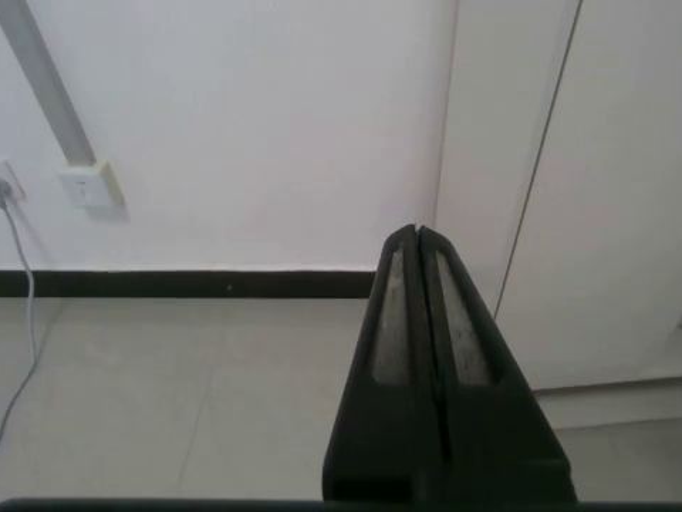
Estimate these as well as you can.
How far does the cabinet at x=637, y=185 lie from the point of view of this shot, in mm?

It's 320 mm away.

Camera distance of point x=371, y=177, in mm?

I'd estimate 603 mm.

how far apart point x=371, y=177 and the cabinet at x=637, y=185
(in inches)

About 13.3 in.

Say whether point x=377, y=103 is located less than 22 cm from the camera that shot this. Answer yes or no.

no

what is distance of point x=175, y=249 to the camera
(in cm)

Depth: 69.3 cm.

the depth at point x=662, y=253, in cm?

Around 36.9 cm.

